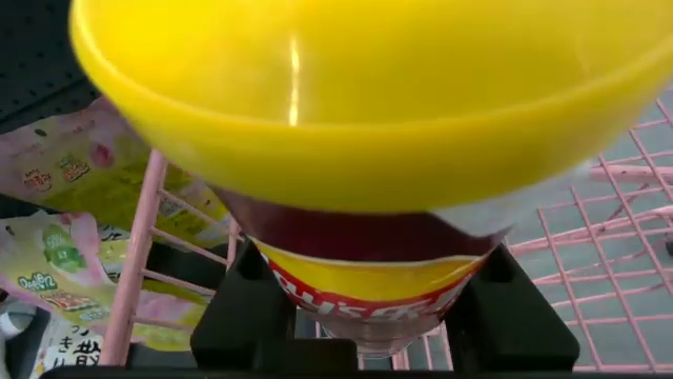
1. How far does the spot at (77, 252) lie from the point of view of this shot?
Approx. 20.5 centimeters.
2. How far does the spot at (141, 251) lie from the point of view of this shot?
Approx. 14.9 centimeters.
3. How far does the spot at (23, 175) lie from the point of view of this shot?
Approx. 28.4 centimeters.
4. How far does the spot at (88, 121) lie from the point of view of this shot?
Approx. 25.7 centimeters.
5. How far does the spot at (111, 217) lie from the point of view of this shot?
Approx. 31.6 centimeters.
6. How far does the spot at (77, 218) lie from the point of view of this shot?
Approx. 20.2 centimeters.
